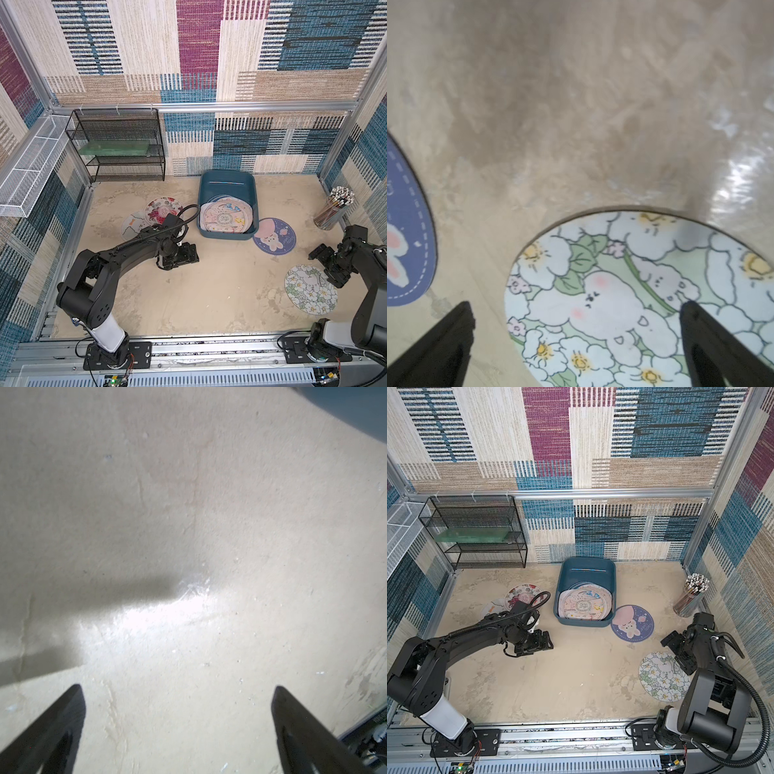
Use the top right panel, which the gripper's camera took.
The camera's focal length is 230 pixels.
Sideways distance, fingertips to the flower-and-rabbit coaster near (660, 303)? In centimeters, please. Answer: 4.8 right
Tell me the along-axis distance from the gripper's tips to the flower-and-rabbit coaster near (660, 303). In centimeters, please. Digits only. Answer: 2.9
